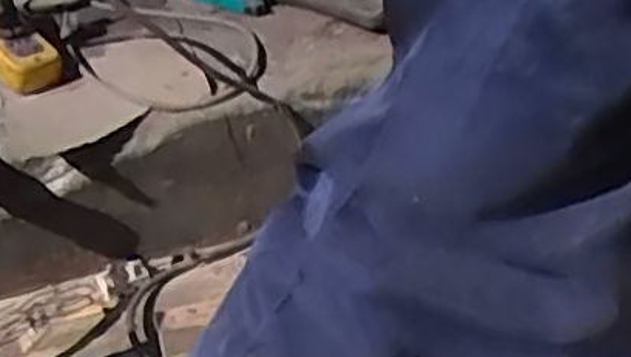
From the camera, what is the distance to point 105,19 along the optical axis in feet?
3.36

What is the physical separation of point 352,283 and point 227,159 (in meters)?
0.59

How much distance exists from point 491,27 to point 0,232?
674mm

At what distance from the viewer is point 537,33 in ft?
0.90

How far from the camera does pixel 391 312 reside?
32.5 centimetres

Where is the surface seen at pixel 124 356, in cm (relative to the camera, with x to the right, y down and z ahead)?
(-16.8, 15.6, 81.6)

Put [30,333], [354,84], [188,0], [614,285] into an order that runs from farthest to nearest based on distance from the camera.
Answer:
[188,0], [354,84], [30,333], [614,285]

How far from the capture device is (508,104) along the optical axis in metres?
0.28

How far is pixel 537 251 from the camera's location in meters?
0.31

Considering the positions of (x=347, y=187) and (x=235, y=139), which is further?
(x=235, y=139)

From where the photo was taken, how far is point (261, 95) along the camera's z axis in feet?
2.95

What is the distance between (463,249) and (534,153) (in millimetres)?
43

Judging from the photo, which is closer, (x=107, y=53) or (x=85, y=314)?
(x=85, y=314)

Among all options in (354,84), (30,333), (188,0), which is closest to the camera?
(30,333)

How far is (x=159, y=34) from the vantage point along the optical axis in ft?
3.32

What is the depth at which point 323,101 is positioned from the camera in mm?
936

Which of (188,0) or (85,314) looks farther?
(188,0)

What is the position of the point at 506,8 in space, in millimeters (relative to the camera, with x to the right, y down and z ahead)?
(57, -50, 278)

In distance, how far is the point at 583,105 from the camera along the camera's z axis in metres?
0.27

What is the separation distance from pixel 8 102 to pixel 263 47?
26.2 centimetres

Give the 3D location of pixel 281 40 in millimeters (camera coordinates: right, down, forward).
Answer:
(-36, -145, 975)

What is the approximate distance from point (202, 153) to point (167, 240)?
0.321 ft

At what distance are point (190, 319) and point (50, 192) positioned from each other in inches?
7.53
